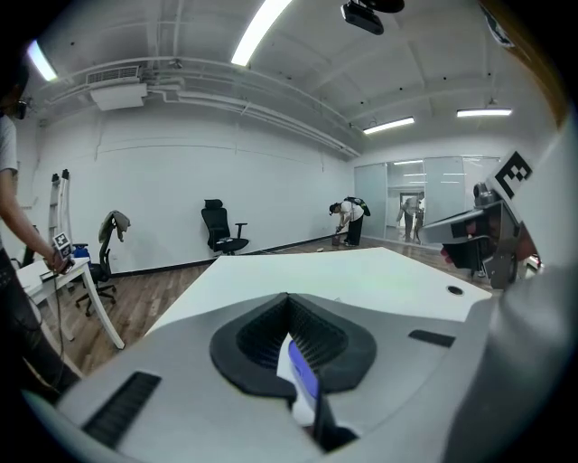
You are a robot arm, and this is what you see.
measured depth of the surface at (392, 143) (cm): 299.6
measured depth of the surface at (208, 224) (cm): 190.0
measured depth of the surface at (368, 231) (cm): 407.7
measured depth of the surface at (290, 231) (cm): 319.2
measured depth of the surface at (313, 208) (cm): 353.8
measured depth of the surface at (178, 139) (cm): 160.5
